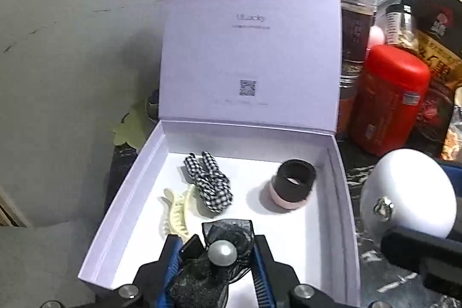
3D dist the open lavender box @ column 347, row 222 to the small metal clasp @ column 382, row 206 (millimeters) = 145
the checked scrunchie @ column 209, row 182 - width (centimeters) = 4
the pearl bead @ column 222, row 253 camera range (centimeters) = 10
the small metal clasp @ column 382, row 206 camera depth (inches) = 3
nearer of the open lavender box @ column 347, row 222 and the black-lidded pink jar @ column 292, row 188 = open lavender box
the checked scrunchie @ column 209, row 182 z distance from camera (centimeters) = 30
